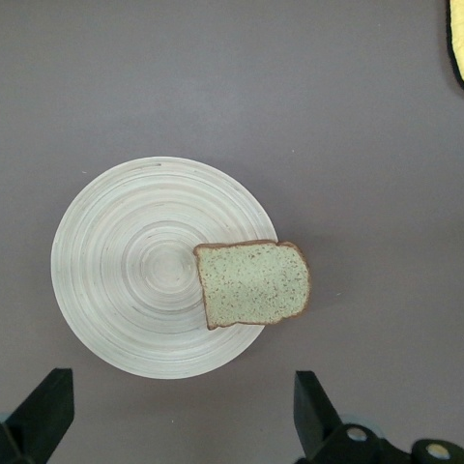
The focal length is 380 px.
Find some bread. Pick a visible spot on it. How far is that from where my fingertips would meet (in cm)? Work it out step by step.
Where the fingertips would meet: at (185, 377), depth ≈ 16.4 cm
Bread: at (256, 282), depth ≈ 47.8 cm
Forward = object depth − fingertip depth = 47.8 − 16.4 = 31.4 cm
Right of the fingertips ≈ 7.1 cm
Down from the fingertips ≈ -0.3 cm
Straight-line distance = √(forward² + right² + down²) = √(31.4² + 7.1² + (-0.3)²) = 32.2 cm
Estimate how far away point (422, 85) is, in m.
0.487
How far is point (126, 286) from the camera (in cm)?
51.8
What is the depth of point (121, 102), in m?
0.484
